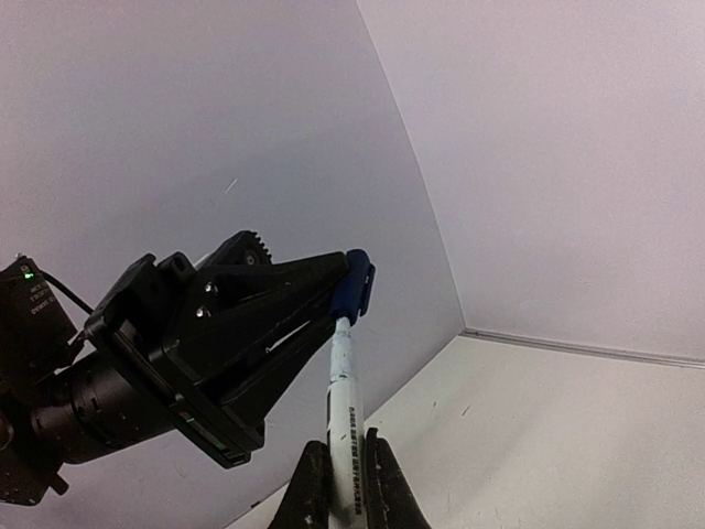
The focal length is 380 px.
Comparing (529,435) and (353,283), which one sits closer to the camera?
(353,283)

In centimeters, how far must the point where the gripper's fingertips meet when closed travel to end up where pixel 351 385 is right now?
2.0

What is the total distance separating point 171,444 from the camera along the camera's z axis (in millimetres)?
469

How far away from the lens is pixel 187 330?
0.135 metres

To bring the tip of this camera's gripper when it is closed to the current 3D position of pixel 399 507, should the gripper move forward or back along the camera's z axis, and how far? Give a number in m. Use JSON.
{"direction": "back", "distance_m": 0.033}

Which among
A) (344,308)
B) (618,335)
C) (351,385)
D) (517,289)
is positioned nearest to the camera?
(351,385)

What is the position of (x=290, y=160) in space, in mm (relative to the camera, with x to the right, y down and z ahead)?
(-85, -167, 585)

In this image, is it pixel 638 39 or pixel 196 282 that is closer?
pixel 196 282

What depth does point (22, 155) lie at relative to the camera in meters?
0.349

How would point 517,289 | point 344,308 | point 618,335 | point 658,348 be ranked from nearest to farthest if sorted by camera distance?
point 344,308
point 658,348
point 618,335
point 517,289

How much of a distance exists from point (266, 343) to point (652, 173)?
0.554m

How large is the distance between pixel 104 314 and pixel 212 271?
0.198 feet

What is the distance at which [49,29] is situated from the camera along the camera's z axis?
13.61 inches

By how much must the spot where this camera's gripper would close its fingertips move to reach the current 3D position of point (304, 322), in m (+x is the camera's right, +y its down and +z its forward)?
(-0.018, -0.028, 0.060)

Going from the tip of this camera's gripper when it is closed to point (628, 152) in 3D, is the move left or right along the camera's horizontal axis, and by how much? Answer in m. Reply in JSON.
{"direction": "right", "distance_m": 0.402}

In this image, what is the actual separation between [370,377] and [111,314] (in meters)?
0.607

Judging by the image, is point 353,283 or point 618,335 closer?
point 353,283

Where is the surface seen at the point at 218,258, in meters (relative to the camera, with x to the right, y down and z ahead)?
(-0.077, -0.004, 0.224)

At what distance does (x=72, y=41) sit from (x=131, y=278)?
1.576 feet

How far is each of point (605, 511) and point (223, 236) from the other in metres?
0.611

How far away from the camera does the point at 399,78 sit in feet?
2.254

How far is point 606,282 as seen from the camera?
530mm

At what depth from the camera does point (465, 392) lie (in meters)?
0.617

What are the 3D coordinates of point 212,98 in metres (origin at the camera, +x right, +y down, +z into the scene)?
(-0.195, -0.246, 0.501)

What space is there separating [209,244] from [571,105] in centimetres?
56.5

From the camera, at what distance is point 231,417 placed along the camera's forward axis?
0.147 m

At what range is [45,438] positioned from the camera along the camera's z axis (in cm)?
15.0
